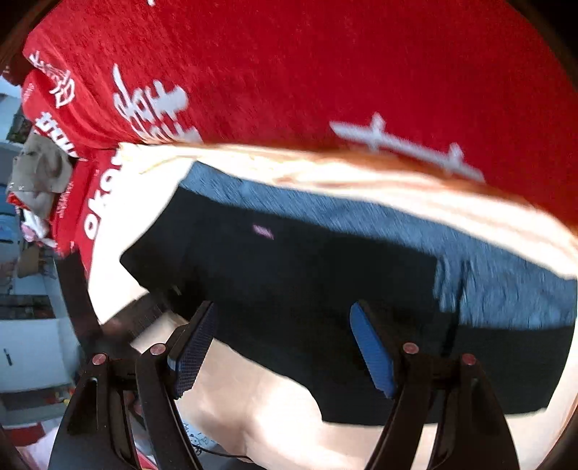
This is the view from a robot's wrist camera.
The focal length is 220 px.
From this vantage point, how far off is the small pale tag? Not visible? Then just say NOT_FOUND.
The distance from the camera to the small pale tag is 248 mm.
